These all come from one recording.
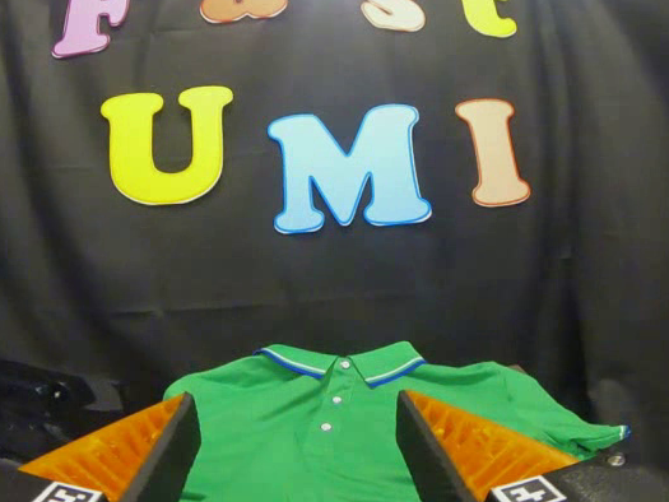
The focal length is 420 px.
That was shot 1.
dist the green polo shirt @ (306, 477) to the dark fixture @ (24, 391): 408mm
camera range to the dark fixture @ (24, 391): 403mm
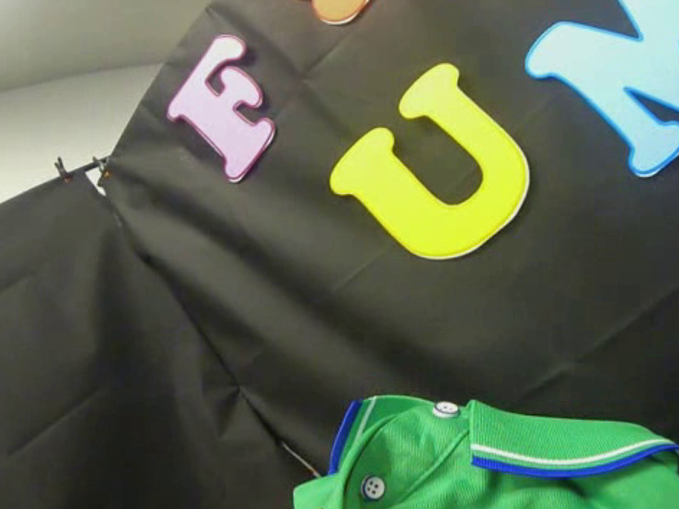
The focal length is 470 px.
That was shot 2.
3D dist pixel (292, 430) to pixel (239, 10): 1061mm
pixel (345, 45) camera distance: 818mm
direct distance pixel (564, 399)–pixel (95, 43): 2685mm
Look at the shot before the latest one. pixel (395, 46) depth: 903mm
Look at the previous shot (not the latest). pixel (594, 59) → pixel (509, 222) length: 546mm
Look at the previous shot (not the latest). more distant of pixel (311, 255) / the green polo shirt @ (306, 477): pixel (311, 255)
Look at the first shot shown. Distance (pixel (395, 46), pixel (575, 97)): 491mm
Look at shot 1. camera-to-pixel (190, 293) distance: 902mm
